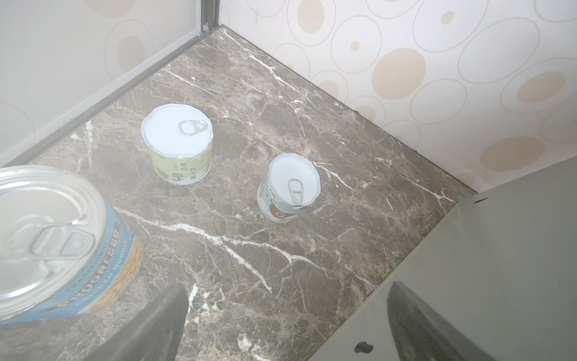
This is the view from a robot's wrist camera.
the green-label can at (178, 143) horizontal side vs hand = Left
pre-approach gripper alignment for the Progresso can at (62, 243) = Left 13.5 cm; up 0.1 cm
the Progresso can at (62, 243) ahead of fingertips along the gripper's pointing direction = 3.4 cm
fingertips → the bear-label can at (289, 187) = 17.0 cm
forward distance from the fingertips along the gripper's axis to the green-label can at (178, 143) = 16.4 cm
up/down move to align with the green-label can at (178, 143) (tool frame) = Up 1.9 cm
